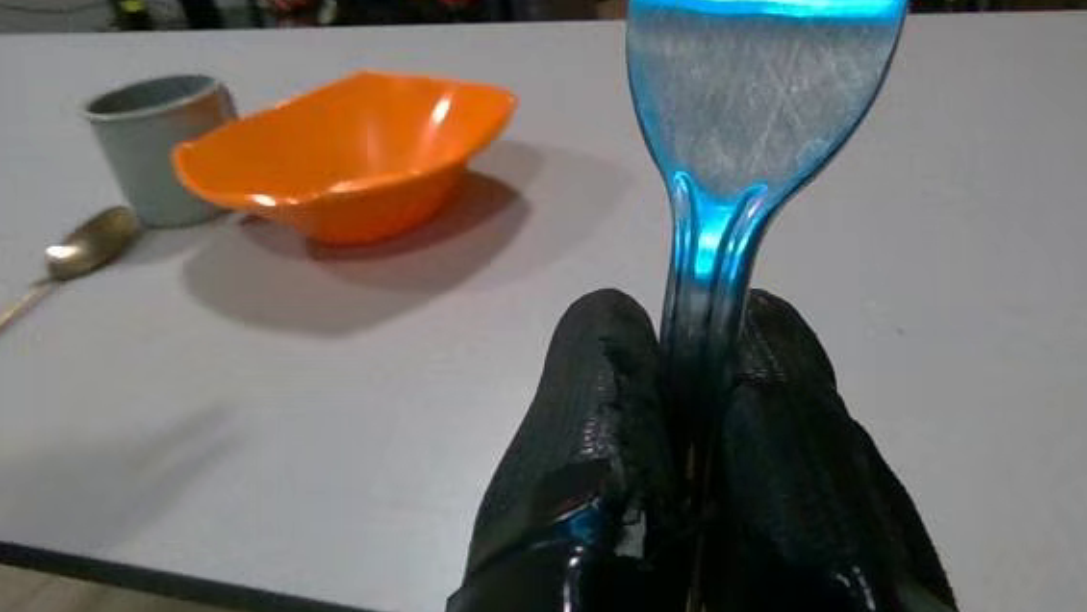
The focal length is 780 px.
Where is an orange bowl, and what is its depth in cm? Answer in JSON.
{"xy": [351, 162], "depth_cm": 49.0}
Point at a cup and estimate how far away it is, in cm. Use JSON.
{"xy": [145, 118], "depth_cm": 43.5}
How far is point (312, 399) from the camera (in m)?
0.335
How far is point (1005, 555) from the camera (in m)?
0.237
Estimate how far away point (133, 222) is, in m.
0.472
